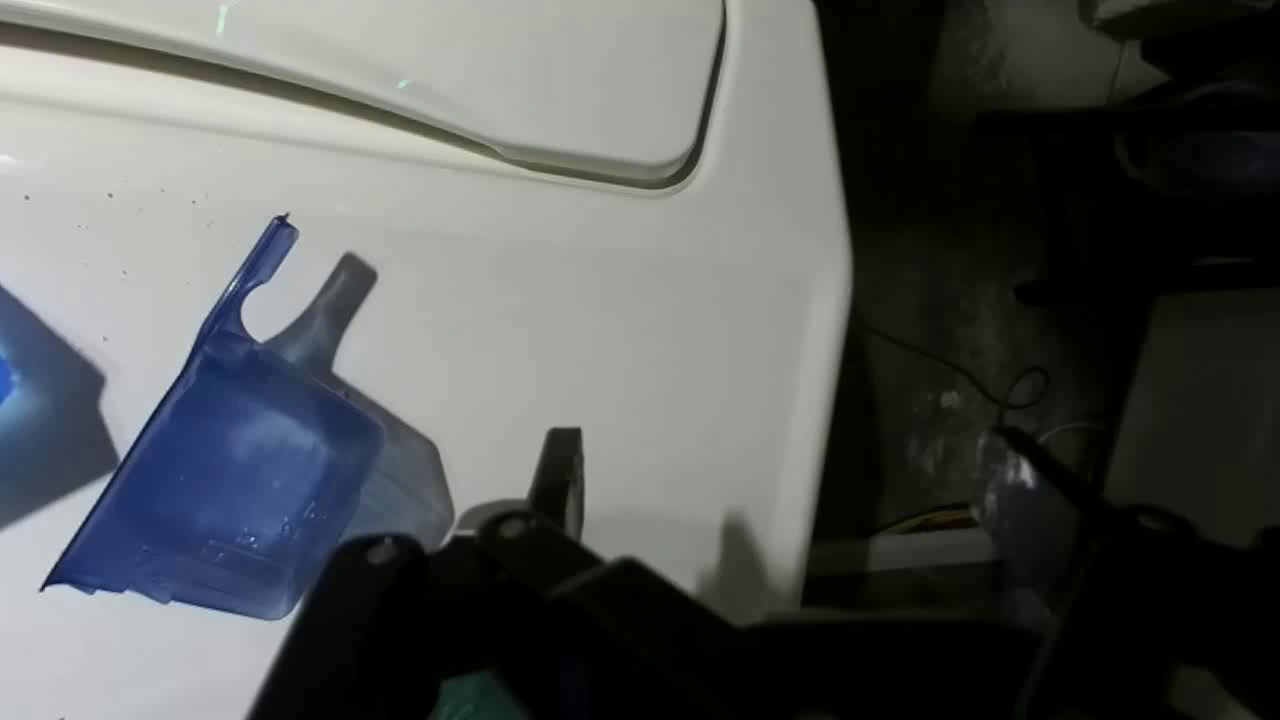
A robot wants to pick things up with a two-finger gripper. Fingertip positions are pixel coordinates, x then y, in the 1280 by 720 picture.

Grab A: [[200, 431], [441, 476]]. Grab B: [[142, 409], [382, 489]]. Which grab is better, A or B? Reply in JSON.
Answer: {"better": "B", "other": "finger_hits_object"}

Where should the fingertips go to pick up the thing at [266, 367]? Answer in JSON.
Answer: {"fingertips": [[115, 417], [383, 506]]}

